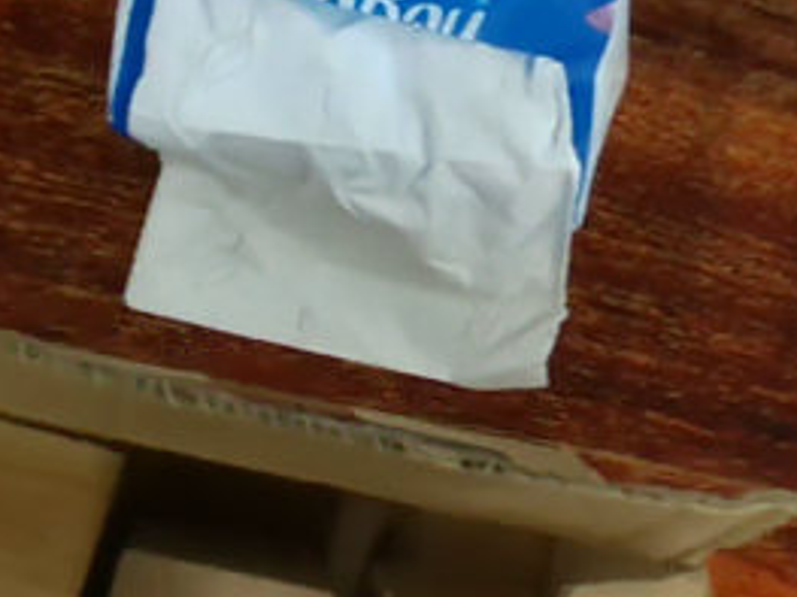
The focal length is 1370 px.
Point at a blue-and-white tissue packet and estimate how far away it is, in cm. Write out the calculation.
Location: (368, 62)
Opposite edges: (115, 43), (594, 166)
Size in pixels = √((594 - 115)² + (166 - 43)²) = 495 px
Real size ≈ 14.3 cm
Distance from the camera = focal length · real size / size in pixels = 1370 · 14.3 / 495 = 39.6 cm
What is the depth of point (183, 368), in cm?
44.0
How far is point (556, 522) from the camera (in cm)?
29.5
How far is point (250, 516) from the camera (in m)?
0.439
